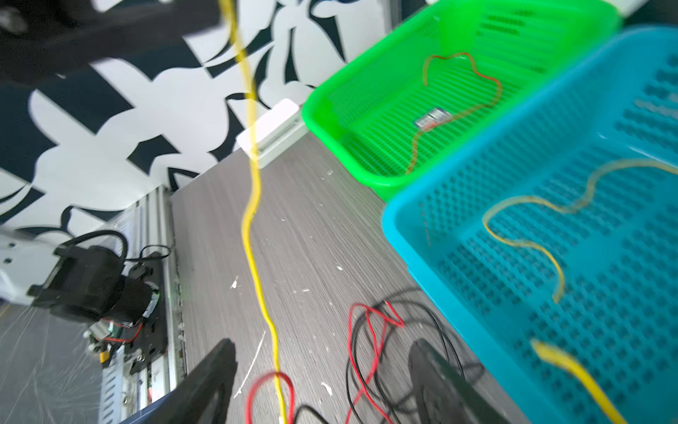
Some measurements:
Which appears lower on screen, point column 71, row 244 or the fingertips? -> the fingertips
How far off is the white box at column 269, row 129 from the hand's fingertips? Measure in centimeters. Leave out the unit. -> 44.9
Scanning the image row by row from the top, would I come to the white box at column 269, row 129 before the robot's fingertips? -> yes
